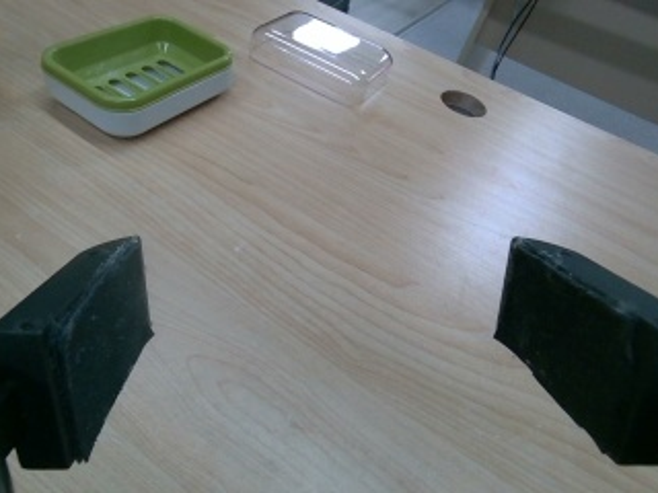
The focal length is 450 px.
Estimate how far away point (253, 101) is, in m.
0.390
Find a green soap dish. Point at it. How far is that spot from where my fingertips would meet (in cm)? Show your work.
Where the fingertips would meet: at (334, 272), depth ≈ 11.2 cm
Green soap dish: at (134, 72), depth ≈ 36.9 cm
Forward = object depth − fingertip depth = 36.9 − 11.2 = 25.7 cm
Right of the fingertips ≈ -14.5 cm
Down from the fingertips ≈ -15.0 cm
Straight-line distance = √(forward² + right² + down²) = √(25.7² + (-14.5)² + (-15.0)²) = 33.1 cm
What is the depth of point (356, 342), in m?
0.249
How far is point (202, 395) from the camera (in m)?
0.215
